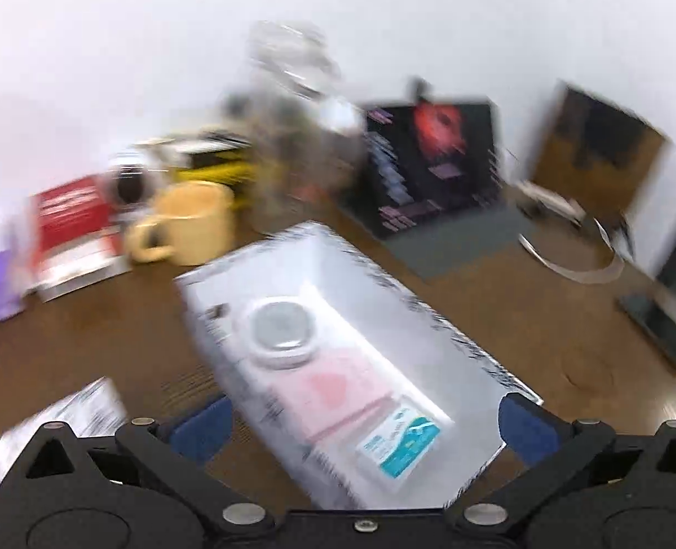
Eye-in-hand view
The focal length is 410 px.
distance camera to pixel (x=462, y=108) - 24 in
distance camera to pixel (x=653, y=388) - 15 in
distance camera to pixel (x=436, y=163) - 24 in
